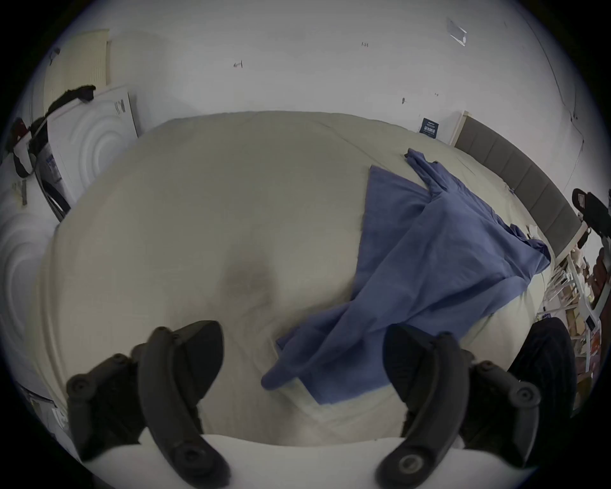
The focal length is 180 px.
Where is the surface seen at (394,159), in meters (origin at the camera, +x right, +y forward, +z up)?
(0.235, 0.407, 0.228)

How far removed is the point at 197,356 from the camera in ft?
0.204

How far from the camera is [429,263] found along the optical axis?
7.35 inches

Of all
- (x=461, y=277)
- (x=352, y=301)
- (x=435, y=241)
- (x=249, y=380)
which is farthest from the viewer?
(x=435, y=241)

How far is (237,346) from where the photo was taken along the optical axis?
0.400 ft

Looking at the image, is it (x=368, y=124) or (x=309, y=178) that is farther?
(x=368, y=124)

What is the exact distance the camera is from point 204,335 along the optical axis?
74mm

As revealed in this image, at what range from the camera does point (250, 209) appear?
221mm

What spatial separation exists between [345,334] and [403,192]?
0.871ft

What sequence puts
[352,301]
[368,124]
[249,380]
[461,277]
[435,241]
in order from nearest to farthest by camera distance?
[249,380], [352,301], [461,277], [435,241], [368,124]

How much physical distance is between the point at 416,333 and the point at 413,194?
0.937 ft

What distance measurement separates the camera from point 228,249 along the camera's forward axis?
0.180 metres

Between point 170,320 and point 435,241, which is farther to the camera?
point 435,241

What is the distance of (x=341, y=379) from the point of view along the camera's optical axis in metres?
0.108

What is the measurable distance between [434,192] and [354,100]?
0.854 metres

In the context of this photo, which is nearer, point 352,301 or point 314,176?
point 352,301

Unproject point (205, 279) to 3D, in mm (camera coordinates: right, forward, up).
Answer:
(-96, 154, -33)

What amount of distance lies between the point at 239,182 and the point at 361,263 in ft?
0.699

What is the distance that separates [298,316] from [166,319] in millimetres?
122

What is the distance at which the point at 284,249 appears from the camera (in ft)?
0.617

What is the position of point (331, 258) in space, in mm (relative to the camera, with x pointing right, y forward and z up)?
(26, 188, -13)

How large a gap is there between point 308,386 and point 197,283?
133 mm

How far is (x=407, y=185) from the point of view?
30.3 centimetres
